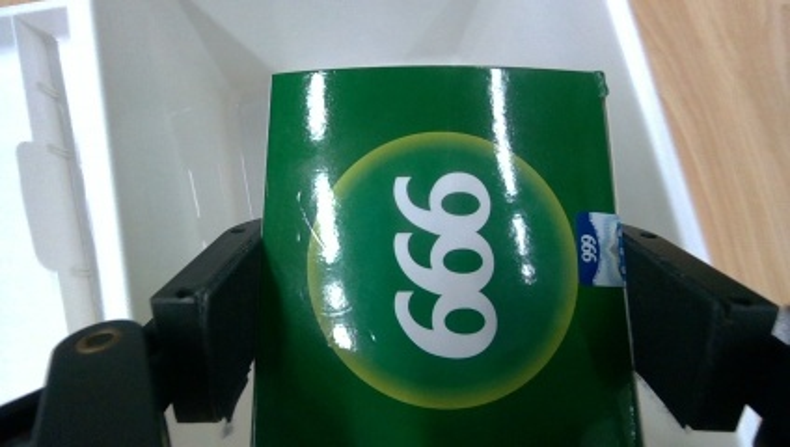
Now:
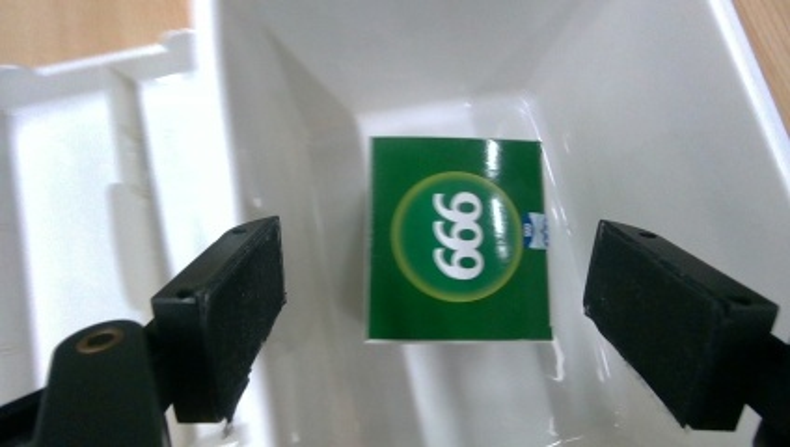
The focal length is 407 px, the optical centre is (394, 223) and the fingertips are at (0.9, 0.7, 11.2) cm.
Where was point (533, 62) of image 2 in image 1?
[461, 25]
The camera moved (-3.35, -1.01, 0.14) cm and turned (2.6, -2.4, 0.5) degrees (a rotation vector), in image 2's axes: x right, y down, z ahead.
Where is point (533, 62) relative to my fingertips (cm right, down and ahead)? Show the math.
In image 1: (461, 25)
Lens distortion: small
Corrected for the turn = (461, 25) rotated by (-2.6, 2.4, -0.5) degrees = (475, 45)
Disparity in x = 475 - 533 = -58 px
Pixels from centre = 475 - 394 = 81 px
Depth = (focal length · move right - pixels from centre · move ahead) / disparity = (407 · (-3.35) - 81 · 0.14) / (-58) = (-1363.45 - 11.34) / (-58) = -1374.79 / (-58) = 23.7 cm
Right of the camera ≈ 8.2 cm
Down from the camera ≈ -9.4 cm
From the fingertips = (right, down, depth) - fingertips = (8.2, -9.4, 23.7) - (0.9, 0.7, 11.2) = (7.3, -10.1, 12.5) cm
Between the fingers? no
